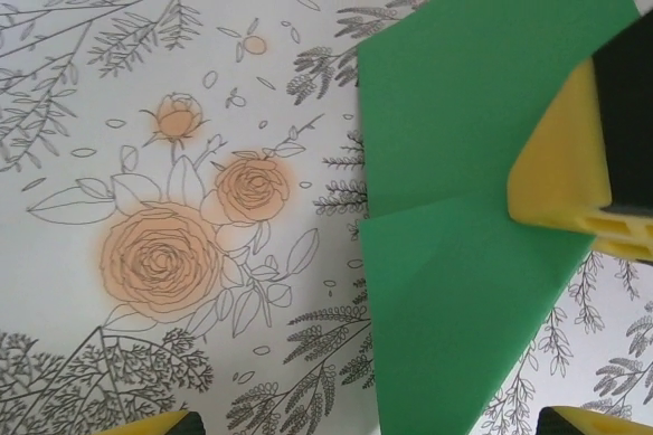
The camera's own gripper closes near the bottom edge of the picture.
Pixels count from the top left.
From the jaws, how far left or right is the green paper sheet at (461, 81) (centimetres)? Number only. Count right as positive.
3.5
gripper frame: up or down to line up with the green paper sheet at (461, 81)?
up
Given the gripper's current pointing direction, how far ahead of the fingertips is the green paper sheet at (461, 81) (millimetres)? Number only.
110
